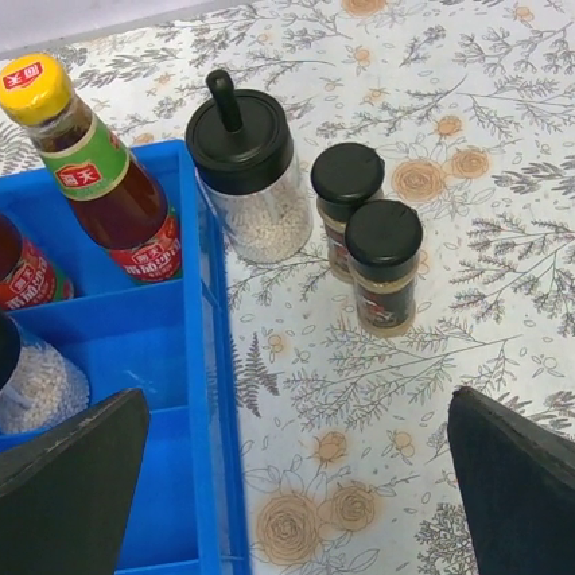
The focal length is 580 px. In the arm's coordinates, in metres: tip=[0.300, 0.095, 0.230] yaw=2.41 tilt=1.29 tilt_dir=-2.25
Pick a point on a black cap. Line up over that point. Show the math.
Black cap: pixel (239, 138)
Going straight down, the gripper lands at: (361, 507)
Offset right in the image ≈ -0.054 m
Offset up in the image ≈ 0.193 m
Image right, in the arm's axes = (cos(yaw), sin(yaw)) = (cos(2.41), sin(2.41)) = (-0.744, 0.668)
Image up, in the arm's axes = (-sin(yaw), cos(yaw)) = (-0.668, -0.744)
Move = offset right × image right + offset up × image up = -0.054 × (-0.744, 0.668) + 0.193 × (-0.668, -0.744) = (-0.089, -0.180) m
New position = tip + move = (0.300, 0.095) + (-0.089, -0.180) = (0.211, -0.085) m
Length of the move = √((-0.089)² + (-0.180)²) = 0.201 m
Lined up already (within 0.02 m)? 0.201 ≥ 0.02, so no
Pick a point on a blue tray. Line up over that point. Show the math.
Blue tray: pixel (143, 333)
Going straight down, the gripper lands at: (361, 507)
Offset right in the image ≈ -0.149 m
Offset up in the image ≈ 0.121 m
Image right, in the arm's axes = (cos(yaw), sin(yaw)) = (cos(2.41), sin(2.41)) = (-0.744, 0.668)
Image up, in the arm's axes = (-sin(yaw), cos(yaw)) = (-0.668, -0.744)
Move = offset right × image right + offset up × image up = -0.149 × (-0.744, 0.668) + 0.121 × (-0.668, -0.744) = (0.030, -0.190) m
New position = tip + move = (0.300, 0.095) + (0.030, -0.190) = (0.330, -0.095) m
Length of the move = √(0.030² + (-0.190)²) = 0.192 m
Lined up already (within 0.02 m)? 0.192 ≥ 0.02, so no
